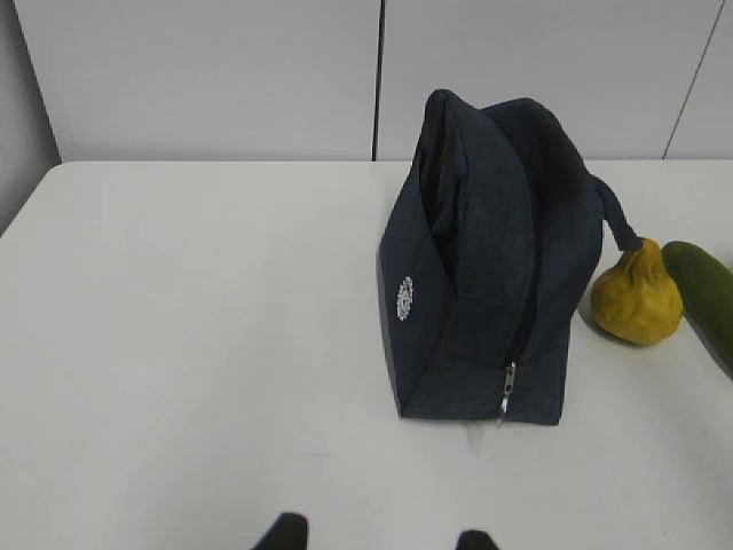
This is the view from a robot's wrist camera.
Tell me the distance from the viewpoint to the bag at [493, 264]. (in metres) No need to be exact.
0.31
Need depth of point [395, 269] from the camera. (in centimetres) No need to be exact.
40
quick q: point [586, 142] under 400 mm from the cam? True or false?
false
